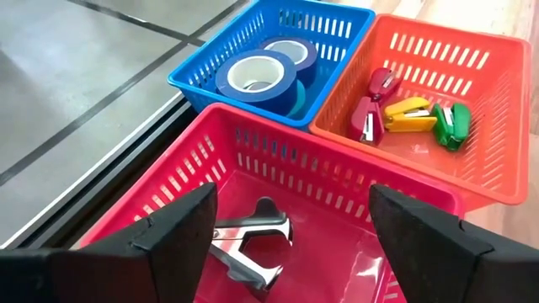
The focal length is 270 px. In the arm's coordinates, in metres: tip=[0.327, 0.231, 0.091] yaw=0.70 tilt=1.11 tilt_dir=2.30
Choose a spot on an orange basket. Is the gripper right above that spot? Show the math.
Orange basket: pixel (497, 101)
Going straight down, the gripper lands at: (297, 272)
Error right in the image ≈ 0.151 m
Error up in the image ≈ 0.100 m
Image right, in the arm's axes = (cos(yaw), sin(yaw)) = (cos(0.70), sin(0.70)) = (0.765, 0.644)
Image up, in the arm's axes = (-sin(yaw), cos(yaw)) = (-0.644, 0.765)
Move = error right · image right + error up · image up = 0.151 · (0.765, 0.644) + 0.100 · (-0.644, 0.765) = (0.051, 0.174) m
Goal = tip + move = (0.327, 0.231) + (0.051, 0.174) = (0.378, 0.405) m
Distance to move = √(0.051² + 0.174²) = 0.181 m
Lined up (within 0.02 m)? 0.181 ≥ 0.02, so no
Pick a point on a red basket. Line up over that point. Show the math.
Red basket: pixel (337, 180)
Going straight down, the gripper lands at: (297, 272)
Error right in the image ≈ 0.027 m
Error up in the image ≈ 0.041 m
Image right, in the arm's axes = (cos(yaw), sin(yaw)) = (cos(0.70), sin(0.70)) = (0.765, 0.644)
Image up, in the arm's axes = (-sin(yaw), cos(yaw)) = (-0.644, 0.765)
Move = error right · image right + error up · image up = 0.027 · (0.765, 0.644) + 0.041 · (-0.644, 0.765) = (-0.006, 0.049) m
Goal = tip + move = (0.327, 0.231) + (-0.006, 0.049) = (0.321, 0.280) m
Distance to move = √((-0.006)² + 0.049²) = 0.049 m
Already lined up (within 0.02 m)? 0.049 ≥ 0.02, so no
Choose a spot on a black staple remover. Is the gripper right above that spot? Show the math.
Black staple remover: pixel (232, 247)
Going straight down, the gripper lands at: (297, 272)
Error right in the image ≈ -0.037 m
Error up in the image ≈ 0.007 m
Image right, in the arm's axes = (cos(yaw), sin(yaw)) = (cos(0.70), sin(0.70)) = (0.765, 0.644)
Image up, in the arm's axes = (-sin(yaw), cos(yaw)) = (-0.644, 0.765)
Move = error right · image right + error up · image up = -0.037 · (0.765, 0.644) + 0.007 · (-0.644, 0.765) = (-0.033, -0.018) m
Goal = tip + move = (0.327, 0.231) + (-0.033, -0.018) = (0.294, 0.213) m
Distance to move = √((-0.033)² + (-0.018)²) = 0.038 m
Lined up (within 0.02 m)? 0.038 ≥ 0.02, so no
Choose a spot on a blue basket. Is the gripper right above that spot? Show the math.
Blue basket: pixel (245, 34)
Going straight down, the gripper lands at: (297, 272)
Error right in the image ≈ -0.036 m
Error up in the image ≈ 0.201 m
Image right, in the arm's axes = (cos(yaw), sin(yaw)) = (cos(0.70), sin(0.70)) = (0.765, 0.644)
Image up, in the arm's axes = (-sin(yaw), cos(yaw)) = (-0.644, 0.765)
Move = error right · image right + error up · image up = -0.036 · (0.765, 0.644) + 0.201 · (-0.644, 0.765) = (-0.157, 0.131) m
Goal = tip + move = (0.327, 0.231) + (-0.157, 0.131) = (0.170, 0.362) m
Distance to move = √((-0.157)² + 0.131²) = 0.204 m
Lined up (within 0.02 m)? 0.204 ≥ 0.02, so no
